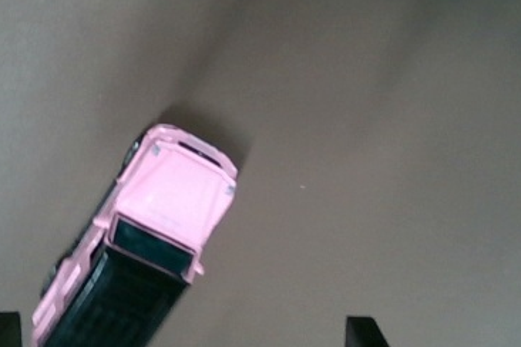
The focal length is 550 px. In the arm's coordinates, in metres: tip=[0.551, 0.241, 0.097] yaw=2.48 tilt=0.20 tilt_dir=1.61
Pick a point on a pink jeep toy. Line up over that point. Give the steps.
Pink jeep toy: at (111, 290)
Going straight down, the gripper lands at: (179, 264)
Gap right in the image ≈ -0.024 m
Gap up in the image ≈ -0.008 m
Image right, in the arm's axes = (cos(yaw), sin(yaw)) = (cos(2.48), sin(2.48)) = (-0.789, 0.614)
Image up, in the arm's axes = (-sin(yaw), cos(yaw)) = (-0.614, -0.789)
Move = gap right × image right + gap up × image up = -0.024 × (-0.789, 0.614) + (-0.008) × (-0.614, -0.789) = (0.024, -0.008) m
Goal = tip + move = (0.551, 0.241) + (0.024, -0.008) = (0.575, 0.233) m
Length of the move = √(0.024² + (-0.008)²) = 0.025 m
Lined up before the move (within 0.02 m)? 0.025 ≥ 0.02, so no
